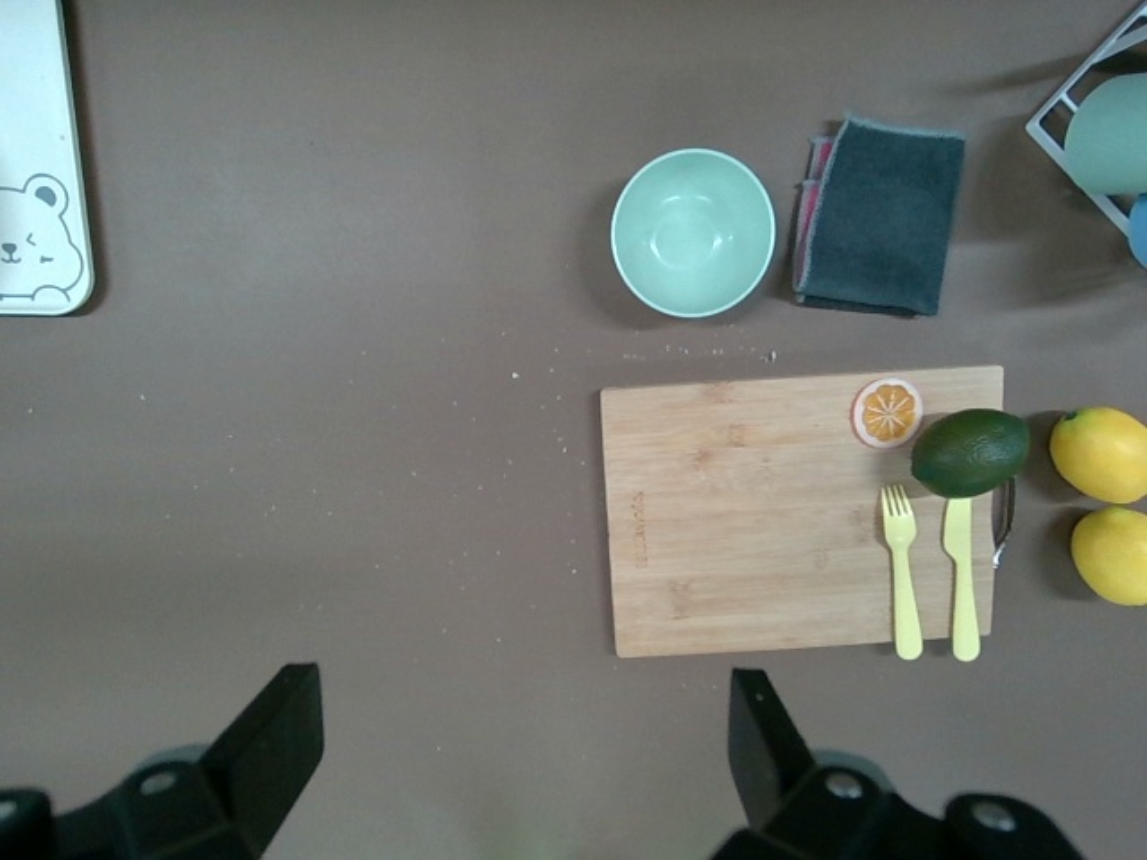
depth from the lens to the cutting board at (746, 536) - 58.6 centimeters
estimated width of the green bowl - 12.0 centimeters
